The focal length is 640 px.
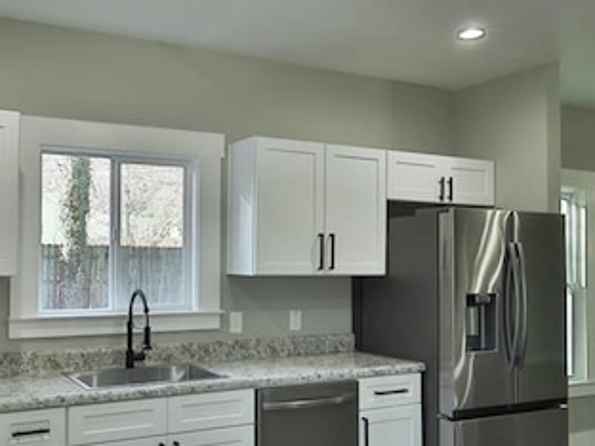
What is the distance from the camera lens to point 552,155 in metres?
4.13

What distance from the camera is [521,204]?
4248mm

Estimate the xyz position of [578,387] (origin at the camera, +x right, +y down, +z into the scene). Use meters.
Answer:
(2.16, 1.30, 5.31)

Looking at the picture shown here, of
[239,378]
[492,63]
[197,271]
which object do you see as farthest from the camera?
[492,63]

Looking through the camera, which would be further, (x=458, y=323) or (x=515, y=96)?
(x=515, y=96)

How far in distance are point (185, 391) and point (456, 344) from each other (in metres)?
1.53

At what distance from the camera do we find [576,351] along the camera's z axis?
545 centimetres

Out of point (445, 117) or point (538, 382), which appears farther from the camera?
point (445, 117)

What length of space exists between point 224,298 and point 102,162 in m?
1.02

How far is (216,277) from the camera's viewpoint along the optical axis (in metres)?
3.57

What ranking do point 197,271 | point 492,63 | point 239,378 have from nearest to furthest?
point 239,378, point 197,271, point 492,63

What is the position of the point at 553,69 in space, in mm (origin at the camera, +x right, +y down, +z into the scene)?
(1528, -926, 4191)

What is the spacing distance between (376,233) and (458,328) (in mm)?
708

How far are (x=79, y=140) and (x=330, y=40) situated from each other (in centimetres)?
148

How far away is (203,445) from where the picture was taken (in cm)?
283

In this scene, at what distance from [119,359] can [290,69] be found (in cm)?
203

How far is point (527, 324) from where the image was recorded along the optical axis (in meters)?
3.74

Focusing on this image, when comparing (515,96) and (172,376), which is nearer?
(172,376)

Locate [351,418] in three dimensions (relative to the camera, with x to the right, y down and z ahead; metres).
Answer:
(0.27, 1.00, 3.30)

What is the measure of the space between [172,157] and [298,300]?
1167 mm

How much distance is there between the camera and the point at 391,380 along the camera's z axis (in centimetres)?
350

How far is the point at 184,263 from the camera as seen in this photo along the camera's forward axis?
355 centimetres

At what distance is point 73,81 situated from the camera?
324cm
